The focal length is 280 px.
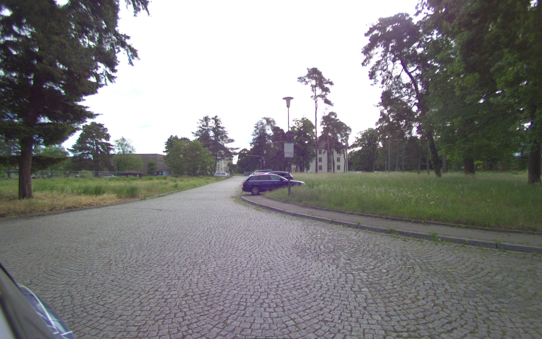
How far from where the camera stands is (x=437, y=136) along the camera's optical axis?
120 feet

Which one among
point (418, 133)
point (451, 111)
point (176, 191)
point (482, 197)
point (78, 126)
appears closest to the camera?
point (482, 197)

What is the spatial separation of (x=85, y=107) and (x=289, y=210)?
1083 cm

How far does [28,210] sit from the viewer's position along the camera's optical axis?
11272 millimetres

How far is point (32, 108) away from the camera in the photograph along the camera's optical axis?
1274 centimetres

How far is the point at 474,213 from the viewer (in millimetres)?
7957

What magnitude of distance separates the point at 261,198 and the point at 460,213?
11018 millimetres

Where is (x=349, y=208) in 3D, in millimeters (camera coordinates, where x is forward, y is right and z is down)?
(10634, 3119, 1482)

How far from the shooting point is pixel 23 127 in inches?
466

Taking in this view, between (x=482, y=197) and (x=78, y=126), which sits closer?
(x=482, y=197)

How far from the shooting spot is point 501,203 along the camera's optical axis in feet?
34.4

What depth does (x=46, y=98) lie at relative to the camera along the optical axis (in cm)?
1331

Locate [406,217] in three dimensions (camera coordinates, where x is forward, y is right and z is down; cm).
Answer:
(875, 435, 147)

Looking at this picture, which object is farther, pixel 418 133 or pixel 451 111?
pixel 418 133

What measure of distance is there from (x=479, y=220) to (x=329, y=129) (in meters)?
70.5

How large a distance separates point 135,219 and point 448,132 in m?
35.1

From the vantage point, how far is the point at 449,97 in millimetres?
17924

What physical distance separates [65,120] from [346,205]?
1327cm

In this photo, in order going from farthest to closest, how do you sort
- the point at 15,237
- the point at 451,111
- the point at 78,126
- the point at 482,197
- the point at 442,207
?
the point at 451,111
the point at 78,126
the point at 482,197
the point at 442,207
the point at 15,237

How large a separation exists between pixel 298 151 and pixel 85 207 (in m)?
66.9

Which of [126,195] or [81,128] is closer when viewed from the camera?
[81,128]

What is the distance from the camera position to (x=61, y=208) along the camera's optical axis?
12466mm

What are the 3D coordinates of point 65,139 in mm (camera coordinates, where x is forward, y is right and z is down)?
(12380, -8843, -1243)
